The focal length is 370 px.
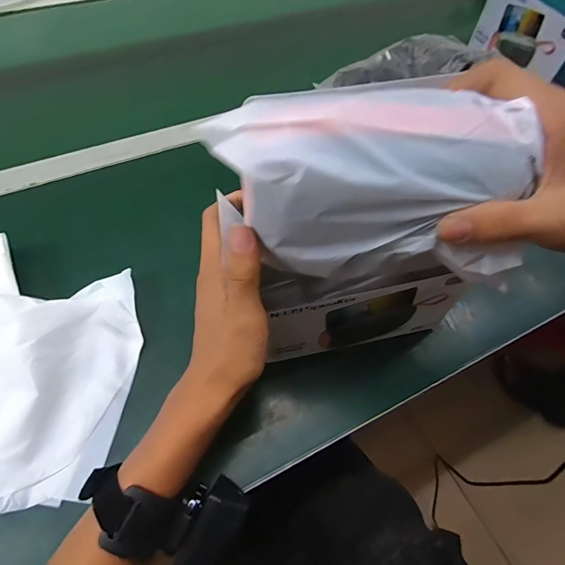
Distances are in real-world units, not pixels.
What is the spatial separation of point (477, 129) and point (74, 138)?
0.79m

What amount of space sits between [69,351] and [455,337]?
45.7 centimetres

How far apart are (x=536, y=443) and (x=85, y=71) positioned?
1419 mm

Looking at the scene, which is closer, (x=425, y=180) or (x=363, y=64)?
(x=425, y=180)

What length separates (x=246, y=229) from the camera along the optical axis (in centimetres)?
21.0

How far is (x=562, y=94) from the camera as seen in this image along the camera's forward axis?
19.3 centimetres

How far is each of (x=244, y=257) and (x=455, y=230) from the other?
0.12 metres

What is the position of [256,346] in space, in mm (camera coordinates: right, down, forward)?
(-16, 40, 235)

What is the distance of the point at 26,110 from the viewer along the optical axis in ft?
2.25

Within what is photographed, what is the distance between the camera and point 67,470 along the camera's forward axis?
0.29 m

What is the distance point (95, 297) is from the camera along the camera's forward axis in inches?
13.50

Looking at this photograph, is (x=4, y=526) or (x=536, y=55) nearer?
(x=4, y=526)

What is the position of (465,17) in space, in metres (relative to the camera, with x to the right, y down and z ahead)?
(0.322, -0.466, 0.656)

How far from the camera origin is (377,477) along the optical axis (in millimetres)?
447

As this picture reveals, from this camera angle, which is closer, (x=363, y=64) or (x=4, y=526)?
(x=4, y=526)

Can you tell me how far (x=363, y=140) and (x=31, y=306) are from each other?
0.29 meters

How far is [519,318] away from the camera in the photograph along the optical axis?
471mm

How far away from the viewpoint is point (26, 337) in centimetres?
29.7

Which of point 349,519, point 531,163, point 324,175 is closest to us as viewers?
point 324,175

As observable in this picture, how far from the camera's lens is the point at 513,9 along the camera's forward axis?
1.879ft

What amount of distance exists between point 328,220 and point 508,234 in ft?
0.31

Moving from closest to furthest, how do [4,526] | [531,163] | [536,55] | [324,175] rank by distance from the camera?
[324,175]
[531,163]
[4,526]
[536,55]

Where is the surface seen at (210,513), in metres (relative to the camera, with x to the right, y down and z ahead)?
(-0.047, 0.150, 0.245)
